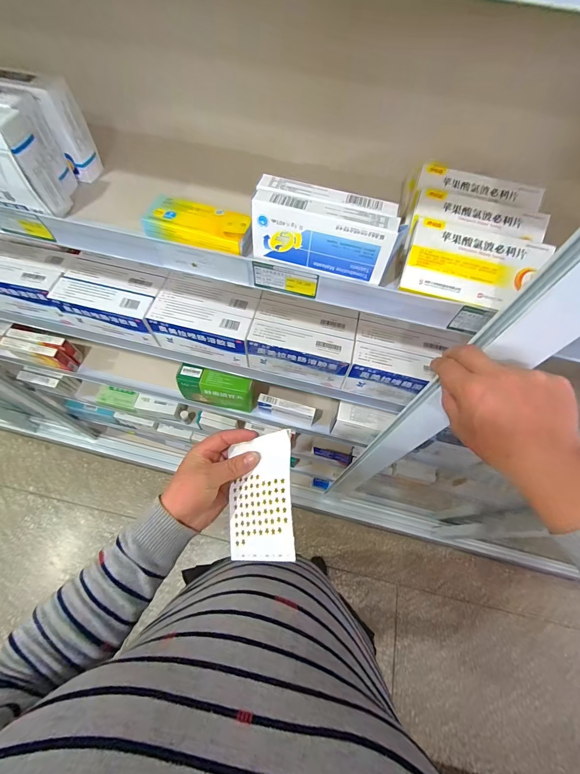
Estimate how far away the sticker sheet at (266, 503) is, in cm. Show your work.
Edge pixels: (259, 435), (264, 562)
Real size ≈ 14.4 cm
Apparent size = √((264 - 259)² + (562 - 435)²) = 127 px
Focal length ≈ 320 px
Depth = focal length · real size / apparent size = 320 · 14.4 / 127 = 36.3 cm
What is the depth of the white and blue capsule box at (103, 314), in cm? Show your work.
Edge pixels: (48, 298), (151, 334)
Real size ≈ 17.7 cm
Apparent size = √((151 - 48)² + (334 - 298)²) = 109 px
Depth = focal length · real size / apparent size = 320 · 17.7 / 109 = 52.0 cm
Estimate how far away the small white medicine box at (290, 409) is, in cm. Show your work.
Edge pixels: (257, 401), (314, 417)
Real size ≈ 13.3 cm
Apparent size = √((314 - 257)² + (417 - 401)²) = 59 px
Depth = focal length · real size / apparent size = 320 · 13.3 / 59 = 72.1 cm
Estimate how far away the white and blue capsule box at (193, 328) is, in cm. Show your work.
Edge pixels: (146, 316), (245, 341)
Real size ≈ 16.2 cm
Apparent size = √((245 - 146)² + (341 - 316)²) = 102 px
Depth = focal length · real size / apparent size = 320 · 16.2 / 102 = 50.8 cm
